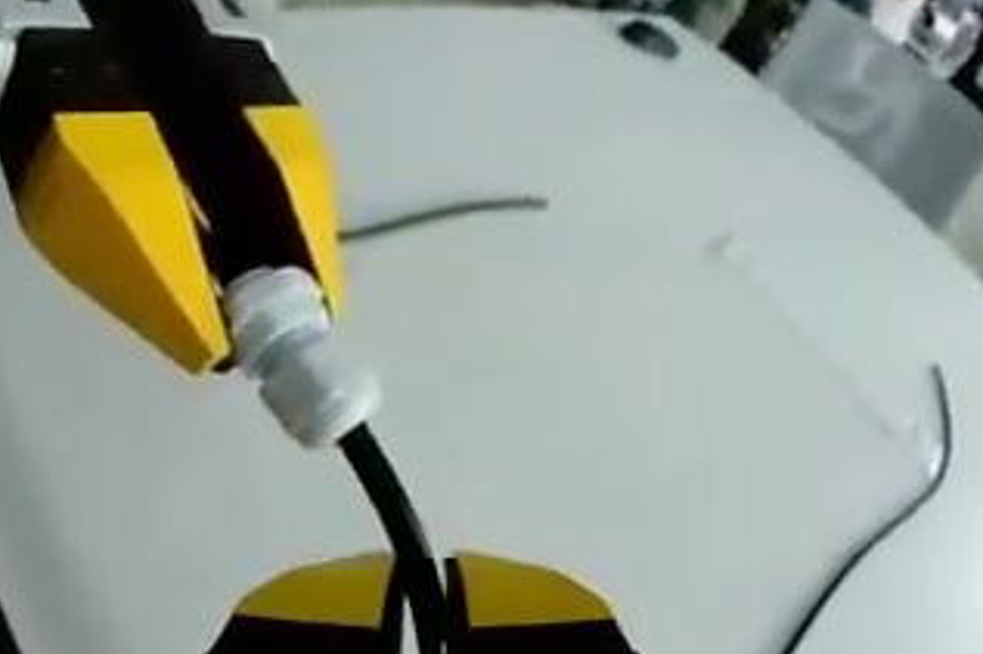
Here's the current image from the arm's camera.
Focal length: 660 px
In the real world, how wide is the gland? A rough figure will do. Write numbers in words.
Fifteen millimetres.
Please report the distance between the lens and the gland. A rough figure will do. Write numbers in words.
One hundred four millimetres.
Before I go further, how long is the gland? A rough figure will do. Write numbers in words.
Thirty-one millimetres.
